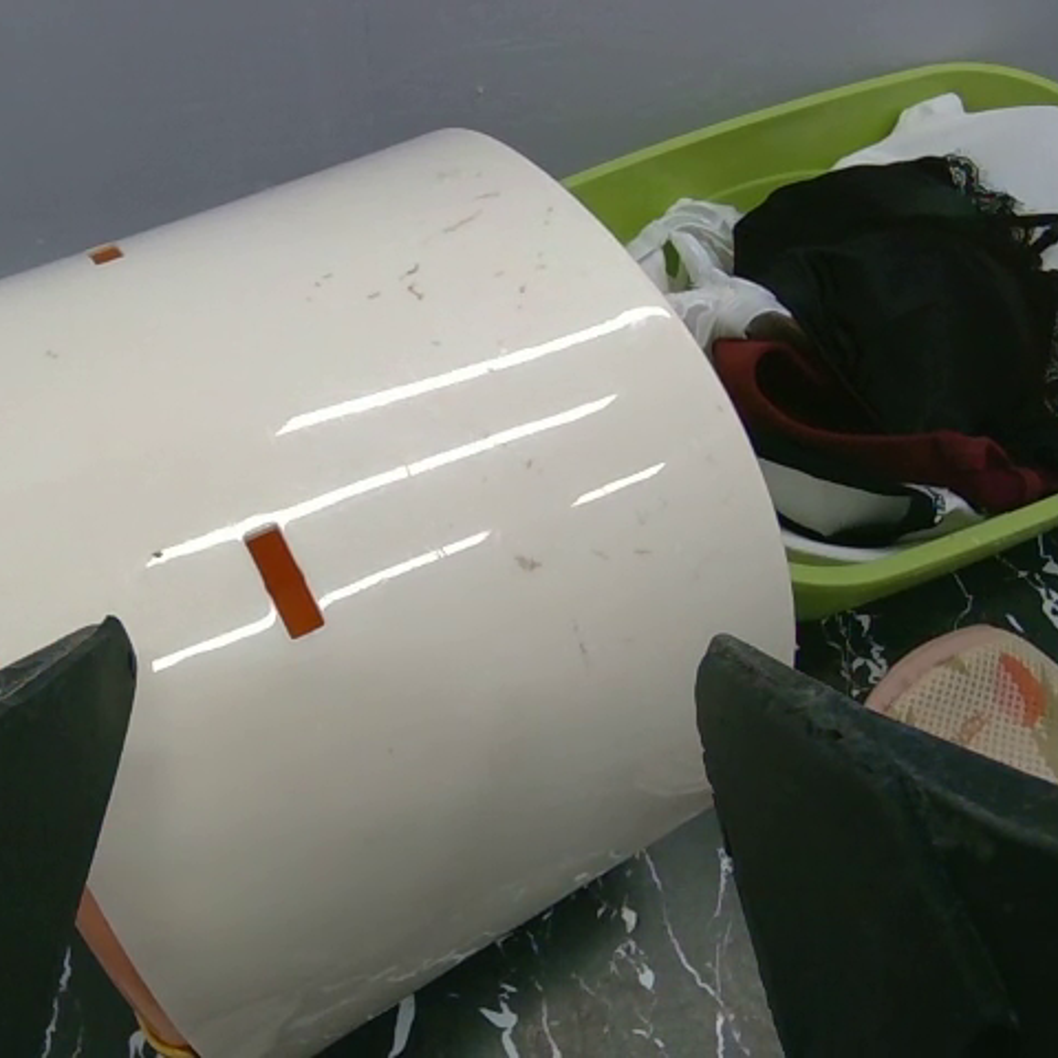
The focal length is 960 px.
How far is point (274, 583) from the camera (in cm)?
18.5
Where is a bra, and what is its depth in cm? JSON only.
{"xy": [915, 287], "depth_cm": 42.5}
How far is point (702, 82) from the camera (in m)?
0.55
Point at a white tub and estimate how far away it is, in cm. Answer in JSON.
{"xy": [342, 552], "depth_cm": 18.8}
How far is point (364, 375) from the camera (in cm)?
20.3
